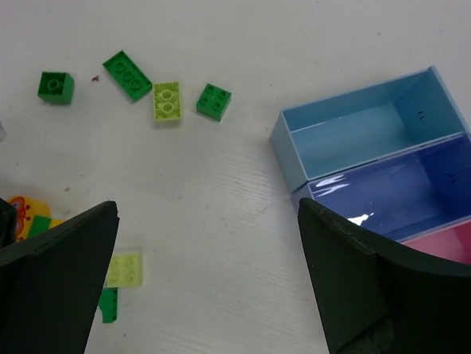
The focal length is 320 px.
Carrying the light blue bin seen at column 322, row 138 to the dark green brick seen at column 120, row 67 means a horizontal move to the left in the frame.
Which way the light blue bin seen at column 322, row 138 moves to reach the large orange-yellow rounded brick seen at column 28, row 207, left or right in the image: left.
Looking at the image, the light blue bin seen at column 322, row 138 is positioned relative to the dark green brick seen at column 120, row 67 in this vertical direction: down.
